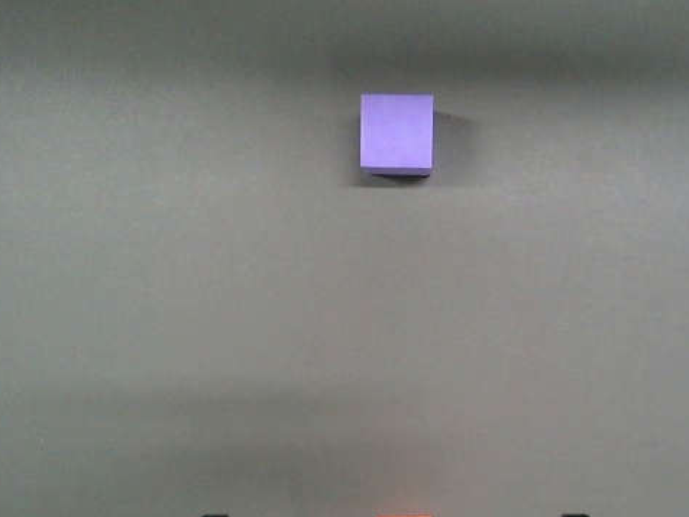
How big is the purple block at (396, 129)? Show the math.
Real size ≈ 6.5 cm
Edges: (396, 94), (396, 174)
Size in the image = 174 - 94 = 80 px
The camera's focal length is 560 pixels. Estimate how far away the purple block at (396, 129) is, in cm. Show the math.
Depth = focal length · real size / size in the image = 560 · 6.5 / 80 = 45.5 cm
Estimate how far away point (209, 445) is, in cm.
58.4
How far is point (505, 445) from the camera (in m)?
0.579
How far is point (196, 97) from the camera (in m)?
0.524
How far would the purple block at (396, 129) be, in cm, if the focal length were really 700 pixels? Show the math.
Depth = focal length · real size / size in the image = 700 · 6.5 / 80 = 56.9 cm
